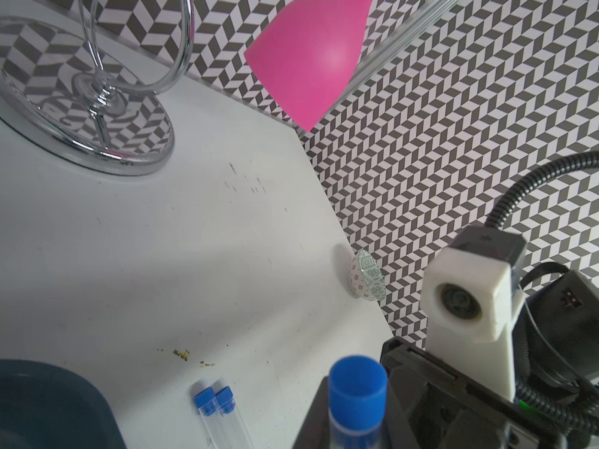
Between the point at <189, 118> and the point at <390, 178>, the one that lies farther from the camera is the point at <390, 178>.
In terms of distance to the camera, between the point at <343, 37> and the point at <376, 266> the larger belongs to the point at <376, 266>.
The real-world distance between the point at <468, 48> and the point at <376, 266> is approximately 51.5 centimeters.
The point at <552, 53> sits 45.4 centimeters from the camera.
